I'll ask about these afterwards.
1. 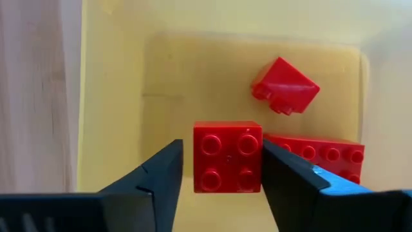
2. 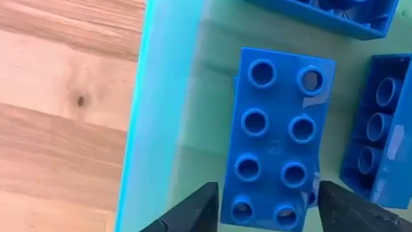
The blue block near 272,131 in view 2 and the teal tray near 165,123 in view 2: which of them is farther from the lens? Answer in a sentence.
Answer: Comparing the teal tray near 165,123 in view 2 and the blue block near 272,131 in view 2, the more distant object is the teal tray.
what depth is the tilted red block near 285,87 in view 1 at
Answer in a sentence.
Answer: Looking through the camera, the tilted red block near 285,87 in view 1 is about 13 cm away.
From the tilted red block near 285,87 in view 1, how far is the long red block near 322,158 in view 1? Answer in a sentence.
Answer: The estimated distance from the long red block near 322,158 in view 1 to the tilted red block near 285,87 in view 1 is 5 cm.
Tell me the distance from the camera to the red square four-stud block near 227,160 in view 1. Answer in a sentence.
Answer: By my estimate, the red square four-stud block near 227,160 in view 1 is 10 cm from the camera.
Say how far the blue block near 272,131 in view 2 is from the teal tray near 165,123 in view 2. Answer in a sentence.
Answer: In the real scene, the blue block near 272,131 in view 2 and the teal tray near 165,123 in view 2 are separated by 6 cm, point to point.
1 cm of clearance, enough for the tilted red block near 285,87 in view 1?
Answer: no
